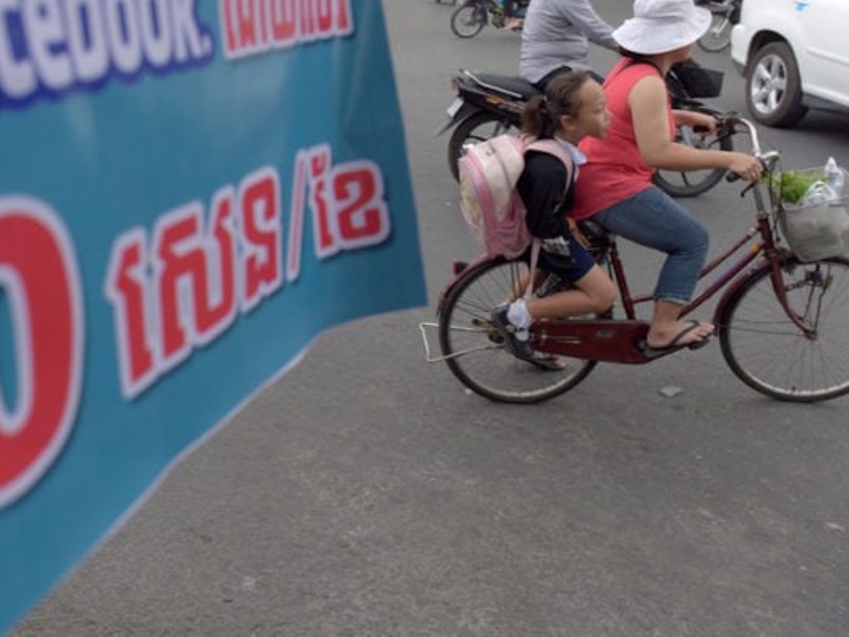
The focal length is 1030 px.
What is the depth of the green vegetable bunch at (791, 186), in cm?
353.7
